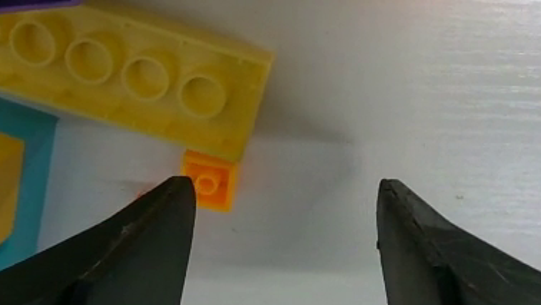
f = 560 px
After going 3cm forward, am I still short of the small orange cube at x=212, y=176? Answer yes or no.
No
Please say whether the small orange cube at x=212, y=176 lies to the right of the robot's hand. Answer yes or no.
No
